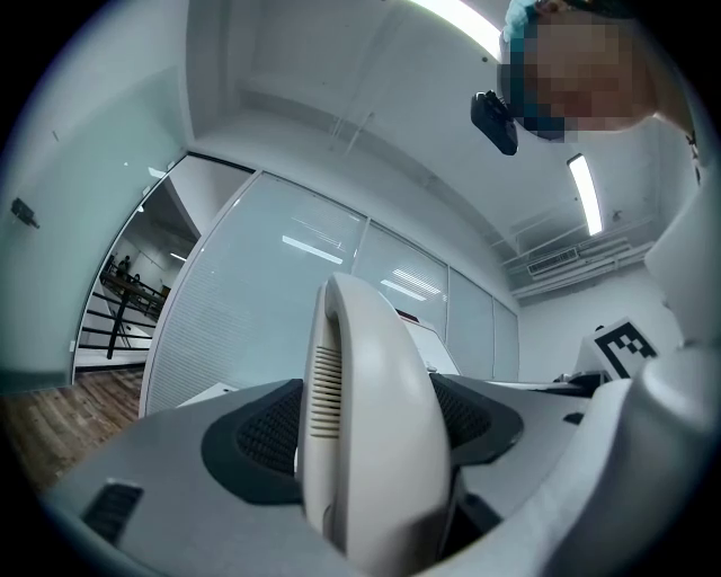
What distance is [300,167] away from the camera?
1.377 metres

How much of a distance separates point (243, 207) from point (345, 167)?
114.8 centimetres

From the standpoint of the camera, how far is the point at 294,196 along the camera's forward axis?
1.277 meters

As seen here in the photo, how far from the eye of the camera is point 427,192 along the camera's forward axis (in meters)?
2.140

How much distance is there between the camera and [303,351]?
1008 mm

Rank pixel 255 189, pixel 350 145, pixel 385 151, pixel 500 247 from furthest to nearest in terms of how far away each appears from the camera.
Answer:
pixel 500 247
pixel 385 151
pixel 350 145
pixel 255 189

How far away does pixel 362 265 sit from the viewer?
4.475ft

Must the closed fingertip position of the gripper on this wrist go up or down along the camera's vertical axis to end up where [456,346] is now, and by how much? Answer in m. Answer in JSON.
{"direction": "down", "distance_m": 0.529}

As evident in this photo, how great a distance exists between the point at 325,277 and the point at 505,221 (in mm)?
2675

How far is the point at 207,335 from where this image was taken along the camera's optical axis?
0.779 m

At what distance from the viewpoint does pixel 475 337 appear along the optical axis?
1731 mm

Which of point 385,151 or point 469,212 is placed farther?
point 469,212

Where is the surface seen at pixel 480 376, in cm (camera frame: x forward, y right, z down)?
(161.0, 135.9, 101.5)

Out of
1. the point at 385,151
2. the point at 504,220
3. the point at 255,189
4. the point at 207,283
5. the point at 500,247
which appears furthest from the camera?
the point at 500,247

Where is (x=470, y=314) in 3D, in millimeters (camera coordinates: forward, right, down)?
(1787, 1256, 299)

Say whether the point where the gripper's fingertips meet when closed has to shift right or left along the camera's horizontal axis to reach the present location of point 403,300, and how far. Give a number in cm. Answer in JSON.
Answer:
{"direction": "right", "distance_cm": 34.5}

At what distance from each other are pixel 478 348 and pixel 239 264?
2436 mm

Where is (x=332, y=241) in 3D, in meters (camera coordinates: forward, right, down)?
(1.314, -0.239, -0.381)

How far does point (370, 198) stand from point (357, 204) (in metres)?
0.189

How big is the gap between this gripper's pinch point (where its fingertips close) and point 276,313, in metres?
1.052

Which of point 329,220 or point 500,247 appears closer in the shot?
point 329,220

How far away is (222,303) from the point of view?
86.5 cm

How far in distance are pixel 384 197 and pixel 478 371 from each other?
7.283 ft

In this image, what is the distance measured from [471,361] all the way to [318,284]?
5.805 ft

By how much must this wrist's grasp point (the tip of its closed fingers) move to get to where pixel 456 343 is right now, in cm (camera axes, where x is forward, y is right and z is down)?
(145.6, 95.0, 49.6)

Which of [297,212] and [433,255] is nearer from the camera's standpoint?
[297,212]

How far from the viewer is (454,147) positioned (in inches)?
56.04
